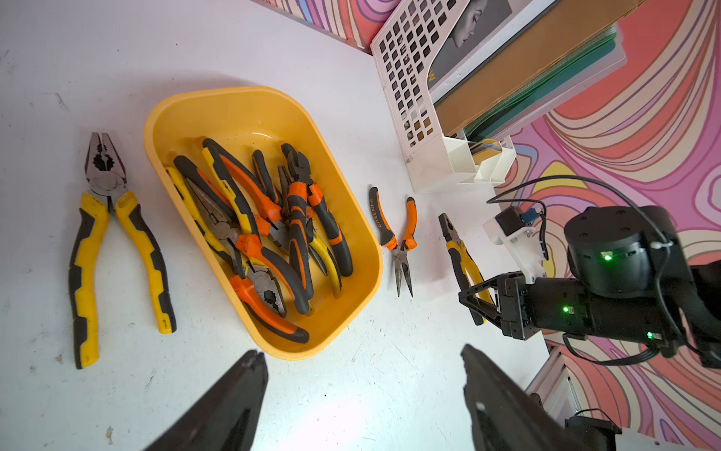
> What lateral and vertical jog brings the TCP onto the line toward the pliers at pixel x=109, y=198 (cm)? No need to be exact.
21 left and 1 up
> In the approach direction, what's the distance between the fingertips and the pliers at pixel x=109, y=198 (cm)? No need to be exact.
13
